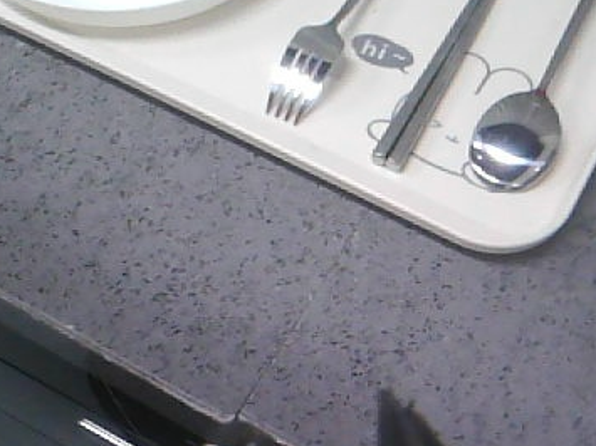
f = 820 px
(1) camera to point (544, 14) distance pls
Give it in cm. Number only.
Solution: 41.9
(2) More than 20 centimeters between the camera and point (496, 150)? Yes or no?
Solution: yes
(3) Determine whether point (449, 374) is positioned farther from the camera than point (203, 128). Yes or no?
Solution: no
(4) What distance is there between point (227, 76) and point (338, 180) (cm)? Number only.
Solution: 8.5
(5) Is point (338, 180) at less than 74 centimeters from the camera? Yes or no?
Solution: yes
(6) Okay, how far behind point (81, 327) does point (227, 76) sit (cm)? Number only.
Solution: 6.7
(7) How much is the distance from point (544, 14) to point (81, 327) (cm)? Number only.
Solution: 27.1
